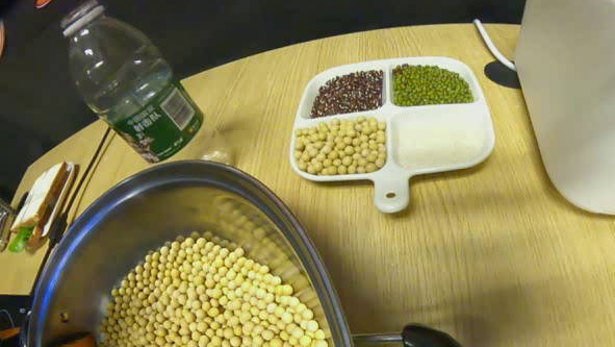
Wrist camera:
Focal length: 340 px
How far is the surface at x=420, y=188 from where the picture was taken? 20.8 centimeters.
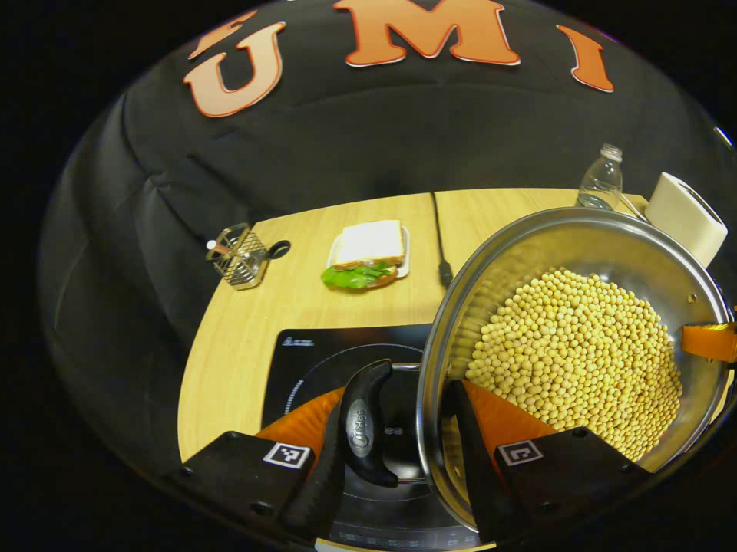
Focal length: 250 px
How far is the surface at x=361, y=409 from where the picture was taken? 10.1 centimeters.
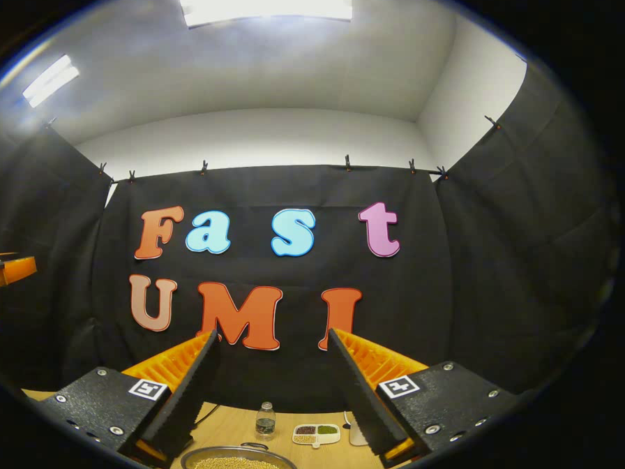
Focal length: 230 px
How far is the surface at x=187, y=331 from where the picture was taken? 62.6 centimeters.
